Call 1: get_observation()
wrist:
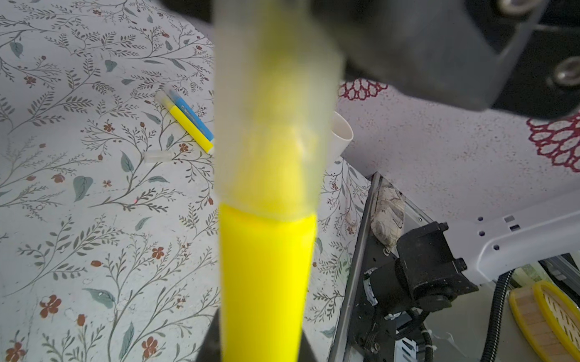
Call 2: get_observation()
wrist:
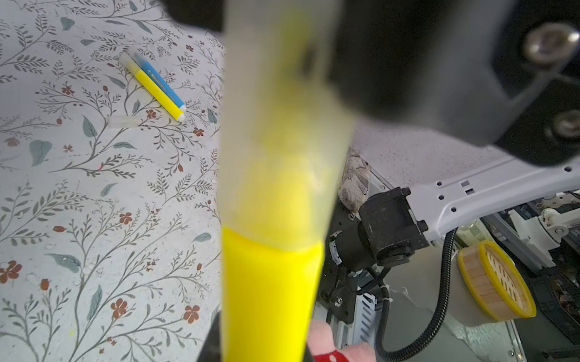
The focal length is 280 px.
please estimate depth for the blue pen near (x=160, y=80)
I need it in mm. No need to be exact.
Somewhere near 393mm.

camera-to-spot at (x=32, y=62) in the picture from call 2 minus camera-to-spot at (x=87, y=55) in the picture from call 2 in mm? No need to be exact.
That's about -51mm.

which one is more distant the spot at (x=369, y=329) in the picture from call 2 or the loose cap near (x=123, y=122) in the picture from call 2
I'd go with the spot at (x=369, y=329) in the picture from call 2.

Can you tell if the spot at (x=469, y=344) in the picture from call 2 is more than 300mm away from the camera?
yes

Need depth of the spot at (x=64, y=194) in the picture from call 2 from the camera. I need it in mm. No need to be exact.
That's 263mm.

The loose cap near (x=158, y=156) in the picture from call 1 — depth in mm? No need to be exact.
Maybe 372mm.

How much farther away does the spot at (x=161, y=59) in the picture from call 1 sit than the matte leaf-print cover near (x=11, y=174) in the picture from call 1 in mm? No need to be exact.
I'd say 218mm.

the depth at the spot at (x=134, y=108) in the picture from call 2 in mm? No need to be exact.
It's 360mm away.

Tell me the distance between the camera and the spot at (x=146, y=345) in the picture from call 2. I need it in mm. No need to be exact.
253mm from the camera.

